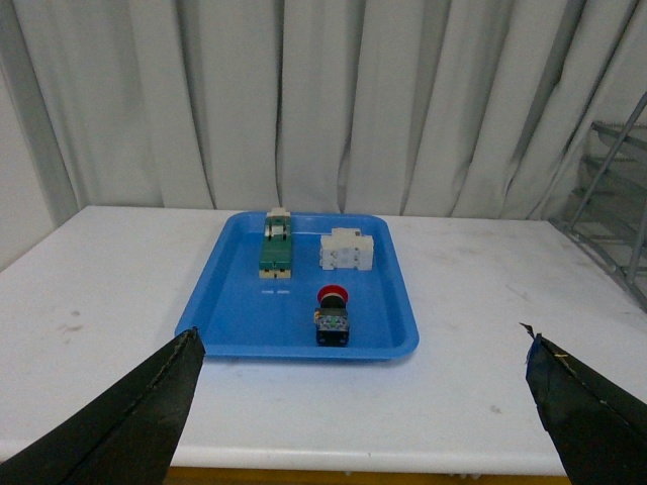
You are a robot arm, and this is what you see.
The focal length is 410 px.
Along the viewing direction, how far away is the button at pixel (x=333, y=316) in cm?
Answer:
45.4 centimeters
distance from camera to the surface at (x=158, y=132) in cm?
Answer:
65.4 centimeters
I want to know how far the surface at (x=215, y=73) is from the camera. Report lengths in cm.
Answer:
59.7 centimeters
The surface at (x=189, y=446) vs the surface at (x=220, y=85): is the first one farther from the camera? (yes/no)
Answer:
no
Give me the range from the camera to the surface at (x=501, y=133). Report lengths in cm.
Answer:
64.2 centimeters
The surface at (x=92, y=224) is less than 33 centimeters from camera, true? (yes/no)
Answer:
no
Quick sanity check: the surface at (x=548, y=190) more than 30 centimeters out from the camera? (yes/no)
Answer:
yes
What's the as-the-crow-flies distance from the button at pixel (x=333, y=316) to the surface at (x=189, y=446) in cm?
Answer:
19.1 centimeters
